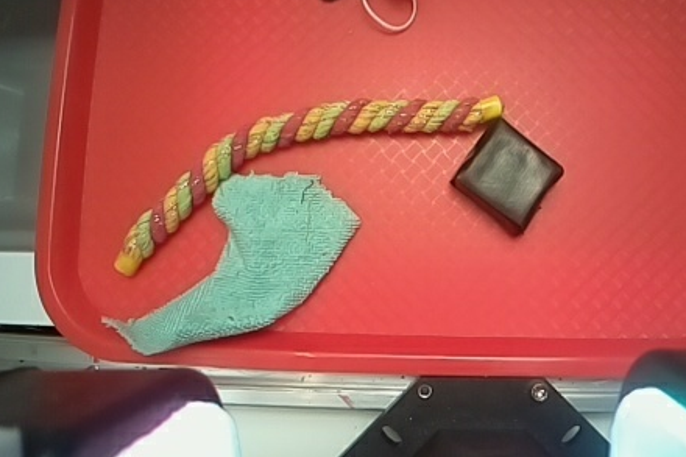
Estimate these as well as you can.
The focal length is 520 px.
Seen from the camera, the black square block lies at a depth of 265 mm.
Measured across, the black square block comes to 44 mm.
